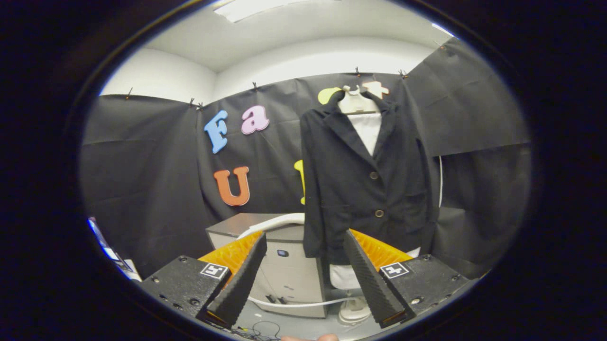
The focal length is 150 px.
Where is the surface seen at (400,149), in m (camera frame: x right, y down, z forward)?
(0.277, -0.078, 0.395)

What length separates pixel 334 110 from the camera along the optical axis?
449mm

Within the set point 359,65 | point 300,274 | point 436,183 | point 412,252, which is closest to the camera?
point 412,252

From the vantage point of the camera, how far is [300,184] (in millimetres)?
897

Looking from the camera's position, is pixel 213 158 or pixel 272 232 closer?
pixel 272 232

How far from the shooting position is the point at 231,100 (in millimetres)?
943

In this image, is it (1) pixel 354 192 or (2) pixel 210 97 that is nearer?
(1) pixel 354 192

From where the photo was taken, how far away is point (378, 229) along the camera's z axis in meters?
0.38

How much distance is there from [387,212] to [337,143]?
0.907 feet

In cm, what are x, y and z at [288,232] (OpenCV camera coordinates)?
(-7.1, 25.3, 52.1)

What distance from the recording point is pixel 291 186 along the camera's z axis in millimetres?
911

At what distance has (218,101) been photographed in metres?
0.94

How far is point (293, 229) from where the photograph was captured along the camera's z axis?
1.776 feet

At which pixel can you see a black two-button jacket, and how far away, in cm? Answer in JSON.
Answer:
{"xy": [365, 179], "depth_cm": 41.1}

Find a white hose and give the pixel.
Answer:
(304, 305)

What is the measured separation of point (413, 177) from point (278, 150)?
0.75m

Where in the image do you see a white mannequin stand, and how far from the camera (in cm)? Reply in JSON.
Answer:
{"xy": [357, 102], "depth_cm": 46.3}

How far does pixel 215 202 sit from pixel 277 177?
546 millimetres

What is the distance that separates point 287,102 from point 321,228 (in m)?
0.88

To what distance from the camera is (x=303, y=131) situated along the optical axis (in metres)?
0.51
